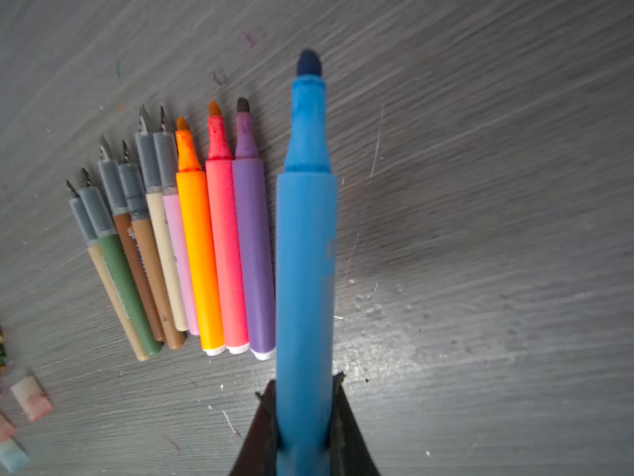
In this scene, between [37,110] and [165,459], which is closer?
[37,110]

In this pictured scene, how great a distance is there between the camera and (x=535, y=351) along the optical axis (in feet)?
0.387

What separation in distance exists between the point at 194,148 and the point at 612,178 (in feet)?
0.573

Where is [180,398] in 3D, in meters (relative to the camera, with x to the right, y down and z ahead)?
(-0.098, 0.107, 0.185)

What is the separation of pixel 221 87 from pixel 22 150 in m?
0.173

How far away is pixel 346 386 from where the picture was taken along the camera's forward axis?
147 mm

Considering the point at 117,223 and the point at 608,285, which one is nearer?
the point at 608,285

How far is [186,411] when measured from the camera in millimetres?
186

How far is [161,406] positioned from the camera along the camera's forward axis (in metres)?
0.193

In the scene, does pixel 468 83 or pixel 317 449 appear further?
pixel 468 83

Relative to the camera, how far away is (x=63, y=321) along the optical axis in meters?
0.207

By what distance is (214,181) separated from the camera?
128 millimetres

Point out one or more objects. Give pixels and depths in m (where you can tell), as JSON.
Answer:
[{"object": "blue pen", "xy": [306, 268]}, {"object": "table", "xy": [516, 206], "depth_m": 0.110}]

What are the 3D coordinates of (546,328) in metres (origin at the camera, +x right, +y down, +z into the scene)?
(0.095, 0.035, 0.115)

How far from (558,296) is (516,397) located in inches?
1.85

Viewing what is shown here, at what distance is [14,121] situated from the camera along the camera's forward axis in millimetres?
179

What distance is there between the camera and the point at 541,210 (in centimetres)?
10.8

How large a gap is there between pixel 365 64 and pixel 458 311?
0.109 metres
